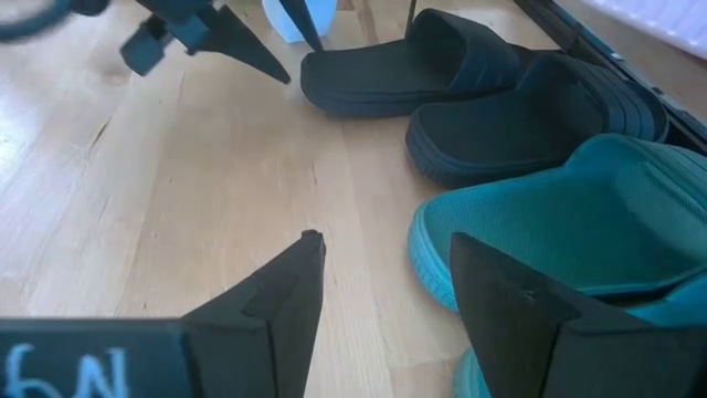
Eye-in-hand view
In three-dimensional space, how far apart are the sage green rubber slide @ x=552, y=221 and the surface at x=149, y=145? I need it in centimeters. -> Around 29.3 cm
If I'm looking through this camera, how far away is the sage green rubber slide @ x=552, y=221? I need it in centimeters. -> Around 22.4 cm
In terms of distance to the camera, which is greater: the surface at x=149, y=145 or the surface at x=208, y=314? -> The surface at x=149, y=145
